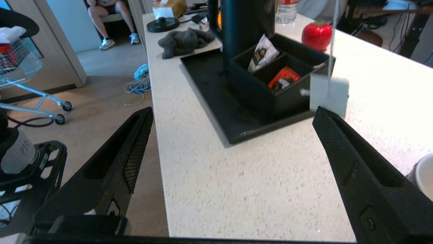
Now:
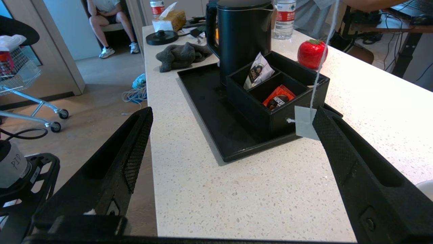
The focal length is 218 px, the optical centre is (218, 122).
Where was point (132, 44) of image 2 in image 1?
[132, 34]
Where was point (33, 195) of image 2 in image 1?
[43, 181]
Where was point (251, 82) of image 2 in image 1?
[256, 64]
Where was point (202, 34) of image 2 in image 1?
[204, 19]
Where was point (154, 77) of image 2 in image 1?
[156, 64]
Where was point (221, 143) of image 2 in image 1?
[226, 126]
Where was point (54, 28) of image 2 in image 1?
[53, 19]
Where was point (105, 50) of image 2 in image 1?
[105, 41]
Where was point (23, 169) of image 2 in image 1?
[32, 156]
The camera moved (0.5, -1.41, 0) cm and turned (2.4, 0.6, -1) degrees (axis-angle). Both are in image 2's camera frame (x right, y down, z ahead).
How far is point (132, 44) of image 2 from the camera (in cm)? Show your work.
Same point in image 1: (132, 34)
Lens distortion: small
Without the rotation = (132, 34) rotated by (-2.4, -0.6, 1) degrees = (132, 43)
Shift in y = 43 - 44 = -1 px, too small to triangulate
Depth by eye ≈ 319.5 cm
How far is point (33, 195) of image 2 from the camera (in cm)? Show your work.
Same point in image 1: (43, 181)
Lens distortion: small
Without the rotation = (43, 181) rotated by (-2.4, -0.6, 1) degrees = (36, 188)
Shift in y = 188 - 195 = -7 px, too small to triangulate
Depth by eye ≈ 41.8 cm
